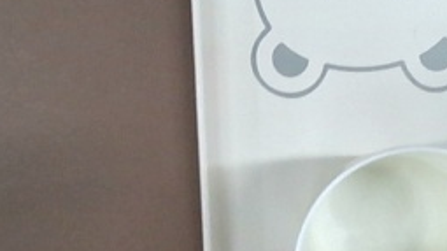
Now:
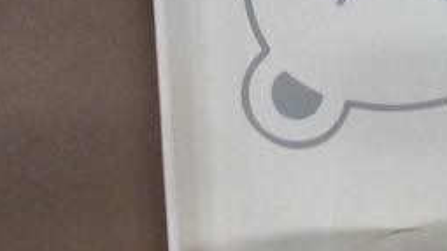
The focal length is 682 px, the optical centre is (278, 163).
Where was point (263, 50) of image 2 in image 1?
[266, 27]
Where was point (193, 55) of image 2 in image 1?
[217, 31]
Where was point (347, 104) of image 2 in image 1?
[326, 66]
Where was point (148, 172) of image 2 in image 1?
[183, 115]
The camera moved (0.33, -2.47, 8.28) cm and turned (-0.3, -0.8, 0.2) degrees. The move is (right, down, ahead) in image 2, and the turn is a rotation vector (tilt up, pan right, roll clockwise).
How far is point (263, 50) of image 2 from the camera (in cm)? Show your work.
In image 1: (266, 27)
Lens distortion: small
With the camera's turn undone = (266, 27) rotated by (0.3, 0.8, -0.2) degrees = (275, 23)
Parallax in y = 23 - 50 = -27 px
Pixels from centre = 23 - 163 = -140 px
Depth = (focal length × move down - pixels from centre × move ahead) / parallax = (682 × (-2.47) - (-140) × 8.28) / (-27) = (-1684.54 - (-1159.2)) / (-27) = -525.34 / (-27) = 19.5 cm
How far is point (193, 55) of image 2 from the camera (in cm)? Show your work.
In image 1: (217, 31)
Lens distortion: small
With the camera's turn undone = (217, 31) rotated by (0.3, 0.8, -0.2) degrees = (226, 28)
Parallax in x = 226 - 193 = 33 px
Pixels from centre = 226 - 278 = -52 px
Depth = (focal length × move right - pixels from centre × move ahead) / parallax = (682 × 0.33 - (-52) × 8.28) / 33 = (225.06 - (-430.56)) / 33 = 655.62 / 33 = 19.9 cm
